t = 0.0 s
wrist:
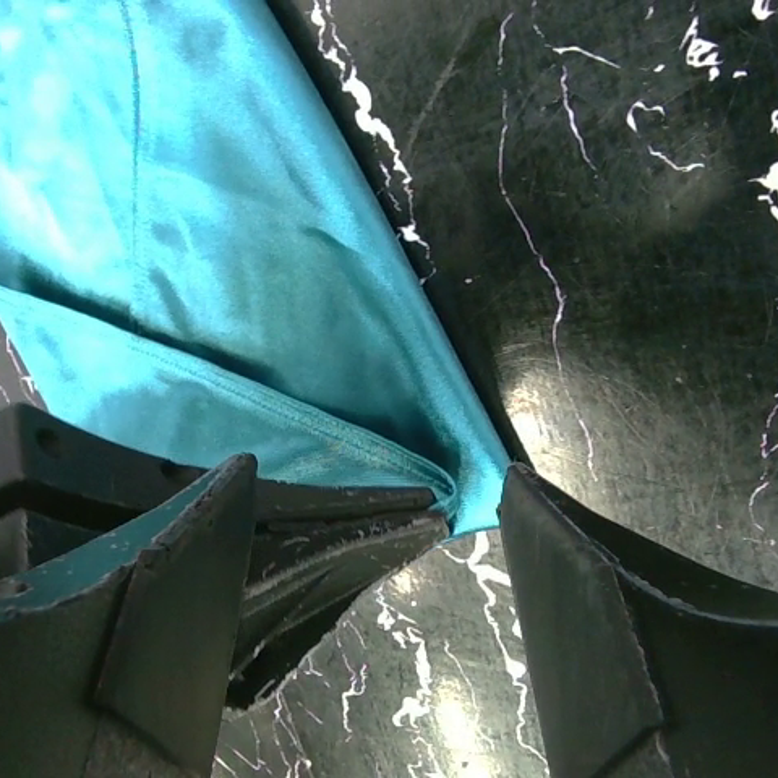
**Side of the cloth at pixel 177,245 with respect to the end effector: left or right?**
left

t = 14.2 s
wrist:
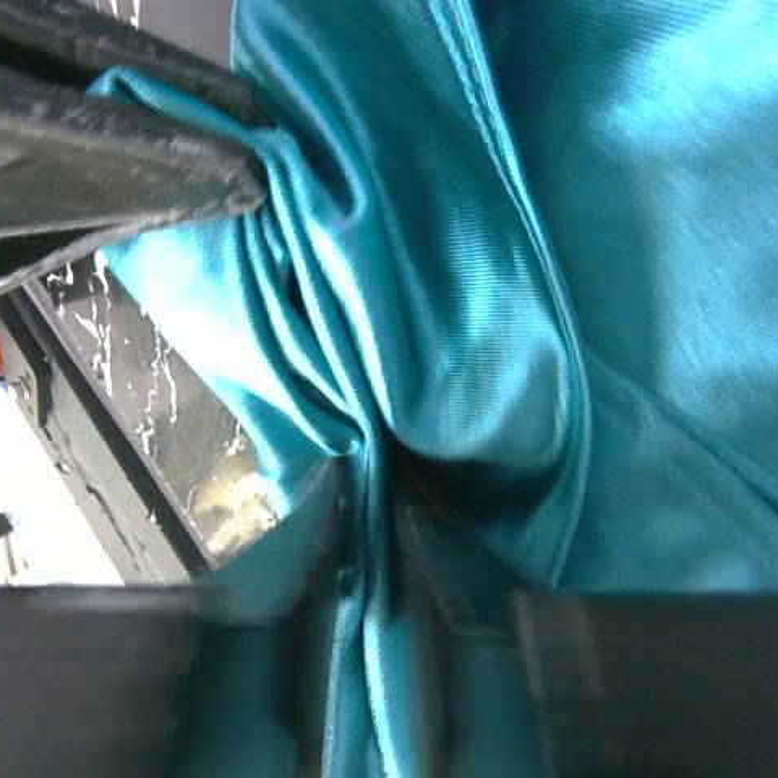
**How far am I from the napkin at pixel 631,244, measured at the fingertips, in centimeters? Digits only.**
8

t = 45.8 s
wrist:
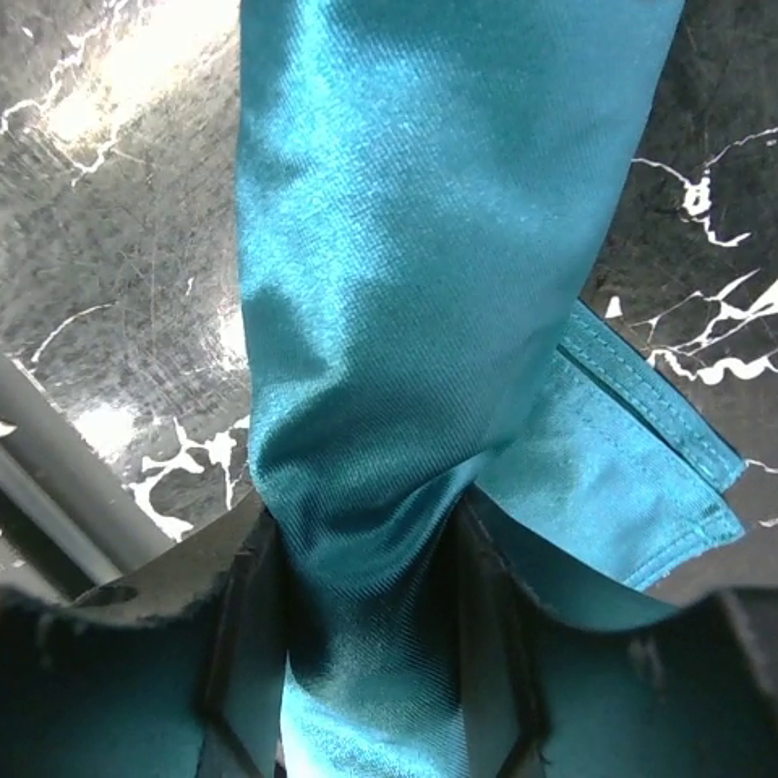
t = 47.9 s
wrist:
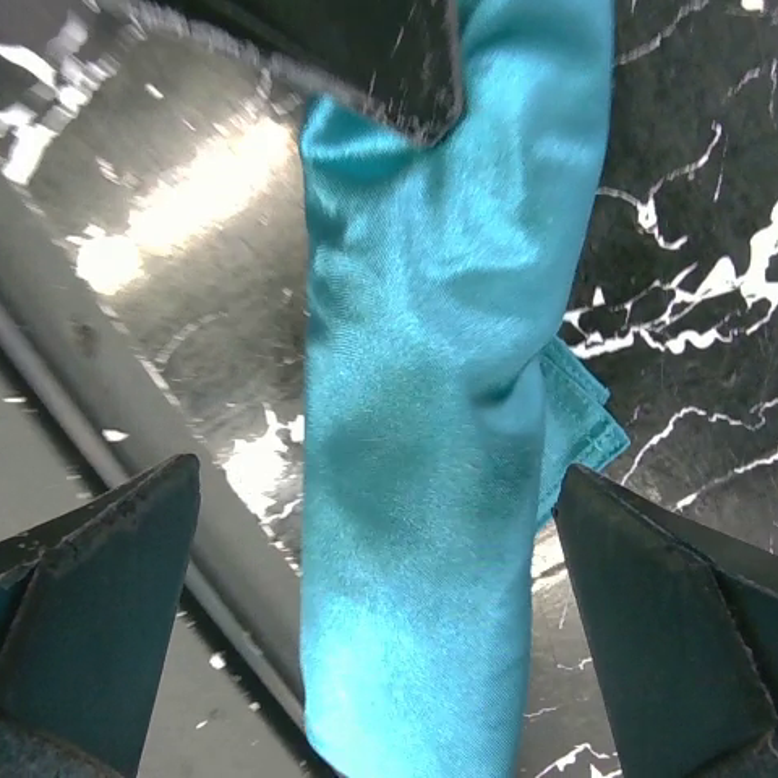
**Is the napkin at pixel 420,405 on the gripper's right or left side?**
right

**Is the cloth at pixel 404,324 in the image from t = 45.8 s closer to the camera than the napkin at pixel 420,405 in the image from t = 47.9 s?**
yes

